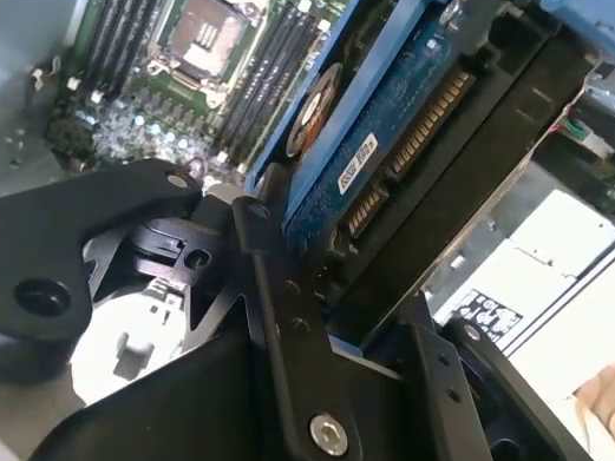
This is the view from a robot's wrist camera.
<question>Estimate how far from the lens the disk @ (396, 147) is.
[A] 3.1 centimeters [B] 1.8 centimeters [C] 9.6 centimeters [D] 5.4 centimeters</question>
<answer>C</answer>
<question>Estimate how far from the lens the surface at (162, 389) is.
[A] 6.7 centimeters [B] 3.6 centimeters</question>
<answer>A</answer>
<question>Estimate how far from the lens the surface at (279, 459) is.
[A] 3.0 centimeters [B] 6.1 centimeters</question>
<answer>B</answer>
<question>Estimate how far from the lens the surface at (200, 129) is.
[A] 40.9 centimeters [B] 70.5 centimeters</question>
<answer>A</answer>
